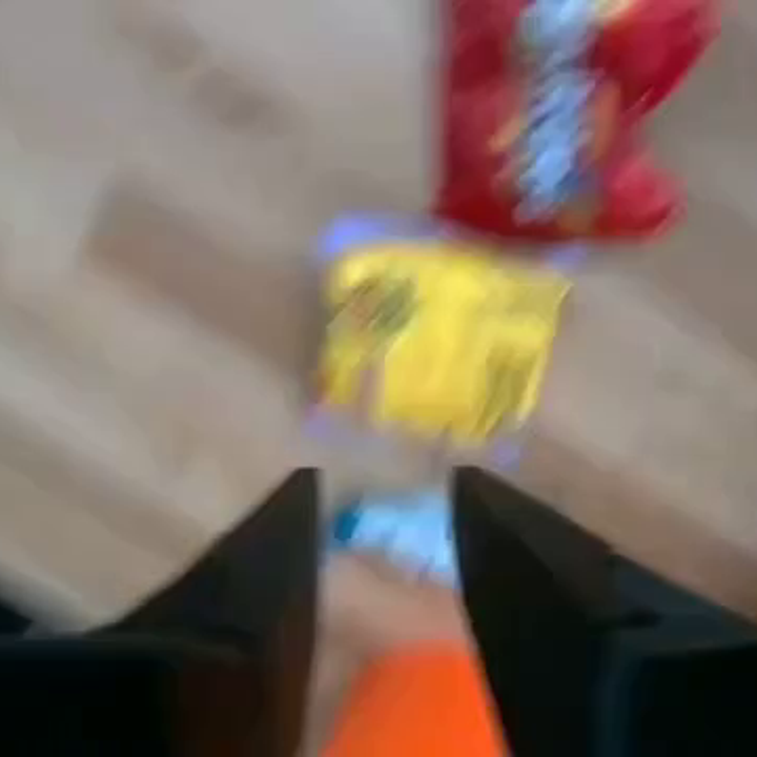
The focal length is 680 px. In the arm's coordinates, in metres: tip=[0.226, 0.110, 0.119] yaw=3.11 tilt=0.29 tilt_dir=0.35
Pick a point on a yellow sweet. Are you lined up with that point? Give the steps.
Yellow sweet: pixel (440, 348)
Going straight down, the gripper lands at: (469, 268)
Gap right in the image ≈ -0.007 m
Gap up in the image ≈ -0.027 m
Image right, in the arm's axes = (cos(yaw), sin(yaw)) = (cos(3.11), sin(3.11)) = (-1.000, 0.032)
Image up, in the arm's axes = (-sin(yaw), cos(yaw)) = (-0.032, -1.000)
Move = gap right * image right + gap up * image up = -0.007 * (-1.000, 0.032) + (-0.027) * (-0.032, -1.000) = (0.008, 0.027) m
Goal = tip + move = (0.226, 0.110) + (0.008, 0.027) = (0.234, 0.137) m
Length of the move = sqrt(0.008^2 + 0.027^2) = 0.028 m
Lined up (within 0.02 m)? 0.028 >= 0.02, so no
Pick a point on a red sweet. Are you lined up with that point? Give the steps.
Red sweet: pixel (560, 106)
Going straight down, the gripper lands at: (469, 268)
Gap right in the image ≈ 0.019 m
Gap up in the image ≈ 0.050 m
Image right, in the arm's axes = (cos(yaw), sin(yaw)) = (cos(3.11), sin(3.11)) = (-1.000, 0.032)
Image up, in the arm's axes = (-sin(yaw), cos(yaw)) = (-0.032, -1.000)
Move = gap right * image right + gap up * image up = 0.019 * (-1.000, 0.032) + 0.050 * (-0.032, -1.000) = (-0.021, -0.049) m
Goal = tip + move = (0.226, 0.110) + (-0.021, -0.049) = (0.205, 0.061) m
Length of the move = sqrt((-0.021)^2 + (-0.049)^2) = 0.053 m
Lined up (within 0.02 m)? 0.053 >= 0.02, so no
